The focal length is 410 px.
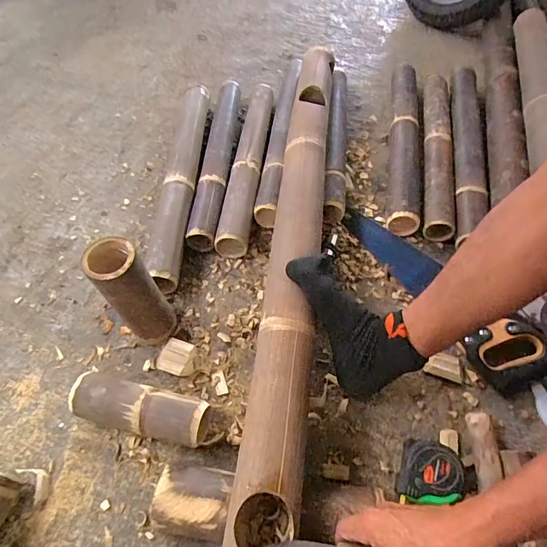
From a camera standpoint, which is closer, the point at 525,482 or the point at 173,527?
the point at 525,482

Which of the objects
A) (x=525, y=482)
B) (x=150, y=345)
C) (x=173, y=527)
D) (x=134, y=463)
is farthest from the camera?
(x=150, y=345)

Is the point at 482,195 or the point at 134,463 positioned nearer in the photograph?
the point at 134,463

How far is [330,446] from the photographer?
575 mm

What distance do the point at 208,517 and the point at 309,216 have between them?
1.510 feet

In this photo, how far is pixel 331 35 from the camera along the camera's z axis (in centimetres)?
128.2

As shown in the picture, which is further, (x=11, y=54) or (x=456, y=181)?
(x=11, y=54)

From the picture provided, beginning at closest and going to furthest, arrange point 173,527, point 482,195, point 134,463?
point 173,527
point 134,463
point 482,195

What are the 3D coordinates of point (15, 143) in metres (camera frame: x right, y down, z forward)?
(-0.631, -0.318, 0.995)

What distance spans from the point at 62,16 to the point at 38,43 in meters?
0.172

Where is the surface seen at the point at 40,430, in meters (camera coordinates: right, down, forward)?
(-0.346, 0.233, 0.606)

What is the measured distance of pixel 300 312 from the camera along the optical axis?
57.7 cm

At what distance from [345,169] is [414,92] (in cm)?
29.2

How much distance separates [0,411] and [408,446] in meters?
0.602

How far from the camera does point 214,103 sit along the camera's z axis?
3.573 ft

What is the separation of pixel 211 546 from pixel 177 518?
6.2 cm

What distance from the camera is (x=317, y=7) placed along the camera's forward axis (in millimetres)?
1399

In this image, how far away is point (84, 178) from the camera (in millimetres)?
924

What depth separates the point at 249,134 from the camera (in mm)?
882

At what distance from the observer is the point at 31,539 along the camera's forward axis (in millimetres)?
524

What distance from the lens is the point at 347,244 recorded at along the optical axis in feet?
2.607

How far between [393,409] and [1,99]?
1.206 meters

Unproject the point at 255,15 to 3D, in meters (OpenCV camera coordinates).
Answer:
(-0.059, -0.866, 1.367)
